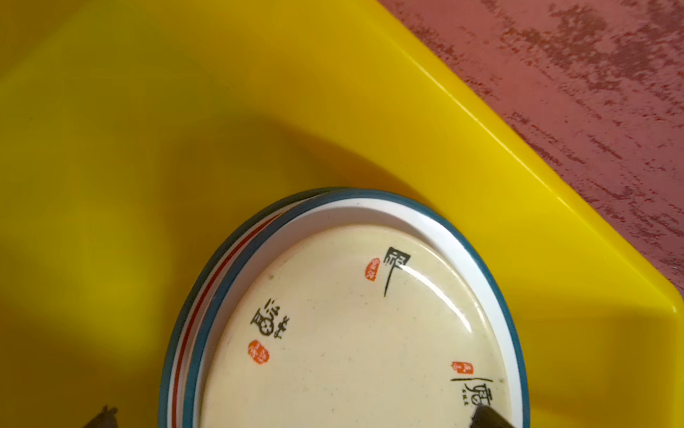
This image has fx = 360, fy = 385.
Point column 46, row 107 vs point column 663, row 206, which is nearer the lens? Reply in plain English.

Of point column 46, row 107 and point column 663, row 206, the lower depth value goes to point column 46, row 107.

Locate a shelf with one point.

There isn't a shelf in this view.

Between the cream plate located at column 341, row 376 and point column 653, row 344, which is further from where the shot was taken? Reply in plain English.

Of point column 653, row 344 and the cream plate located at column 341, row 376, the more remote from the camera is point column 653, row 344.

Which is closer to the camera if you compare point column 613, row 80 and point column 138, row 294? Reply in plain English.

Between point column 613, row 80 and point column 138, row 294, the one closer to the camera is point column 138, row 294.

